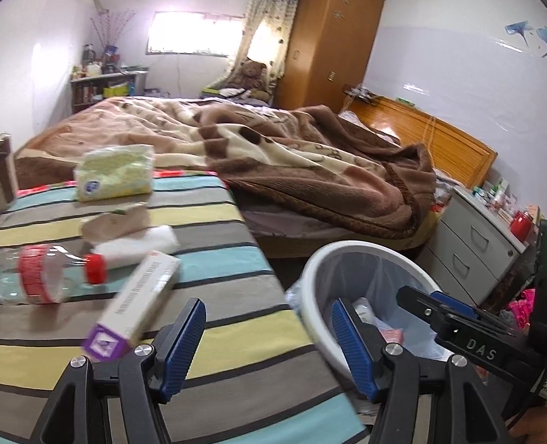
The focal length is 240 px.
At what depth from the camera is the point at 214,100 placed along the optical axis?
141.1 centimetres

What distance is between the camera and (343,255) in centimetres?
35.0

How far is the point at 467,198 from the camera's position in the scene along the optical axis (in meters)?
0.70

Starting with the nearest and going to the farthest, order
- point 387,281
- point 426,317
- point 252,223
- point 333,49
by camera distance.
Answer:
point 426,317 → point 387,281 → point 252,223 → point 333,49

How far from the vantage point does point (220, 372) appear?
0.17 m

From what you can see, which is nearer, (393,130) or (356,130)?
(356,130)

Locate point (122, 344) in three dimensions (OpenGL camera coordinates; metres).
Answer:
(-0.119, -0.094, -0.143)

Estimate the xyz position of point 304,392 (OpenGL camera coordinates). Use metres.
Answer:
(0.027, -0.144, -0.166)

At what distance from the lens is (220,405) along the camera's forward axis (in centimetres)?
14.3

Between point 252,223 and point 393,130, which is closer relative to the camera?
point 252,223

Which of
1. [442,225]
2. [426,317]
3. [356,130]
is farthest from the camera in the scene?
[356,130]

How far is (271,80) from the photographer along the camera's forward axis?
2315mm

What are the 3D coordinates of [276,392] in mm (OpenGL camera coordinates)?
(2, -140, -162)

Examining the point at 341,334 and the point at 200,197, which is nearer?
the point at 341,334

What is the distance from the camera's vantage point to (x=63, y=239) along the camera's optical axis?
22.9 centimetres

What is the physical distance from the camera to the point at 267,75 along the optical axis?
224.9cm

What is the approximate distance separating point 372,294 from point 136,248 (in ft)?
1.23

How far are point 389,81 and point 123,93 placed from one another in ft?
7.56

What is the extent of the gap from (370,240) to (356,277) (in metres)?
0.35

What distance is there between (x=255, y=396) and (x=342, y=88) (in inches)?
89.35

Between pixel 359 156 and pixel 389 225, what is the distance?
444mm

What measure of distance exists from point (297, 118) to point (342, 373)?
1116 millimetres

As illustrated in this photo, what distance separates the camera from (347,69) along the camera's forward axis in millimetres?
1773
